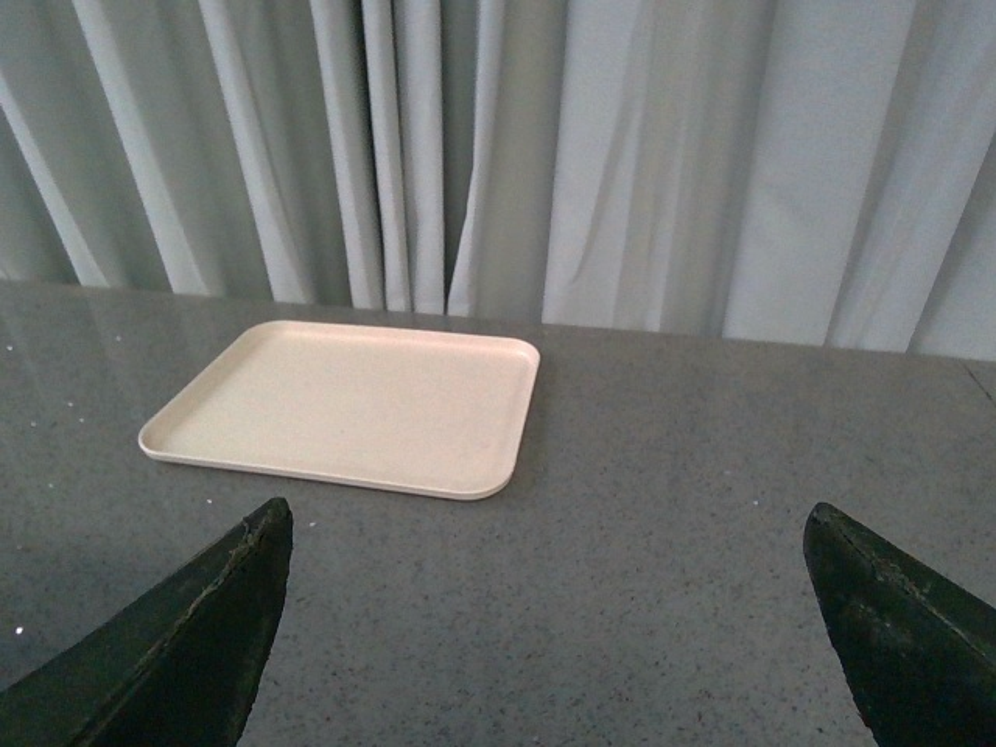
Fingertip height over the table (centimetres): 24
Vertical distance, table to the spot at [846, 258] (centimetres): 11
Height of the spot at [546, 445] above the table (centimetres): 0
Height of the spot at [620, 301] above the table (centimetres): 4
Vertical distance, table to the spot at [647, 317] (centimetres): 2
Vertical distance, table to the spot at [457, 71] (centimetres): 25
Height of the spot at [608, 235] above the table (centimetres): 11
